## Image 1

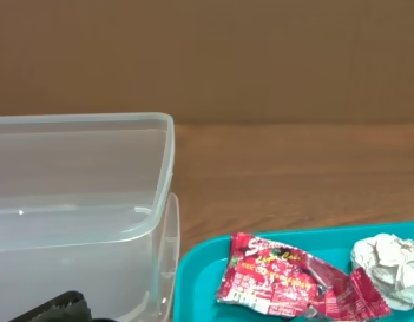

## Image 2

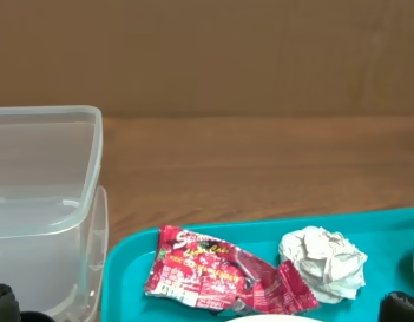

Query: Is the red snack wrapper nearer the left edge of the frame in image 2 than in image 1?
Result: Yes.
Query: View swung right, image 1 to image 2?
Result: Yes.
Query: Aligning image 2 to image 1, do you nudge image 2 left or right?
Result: Right.
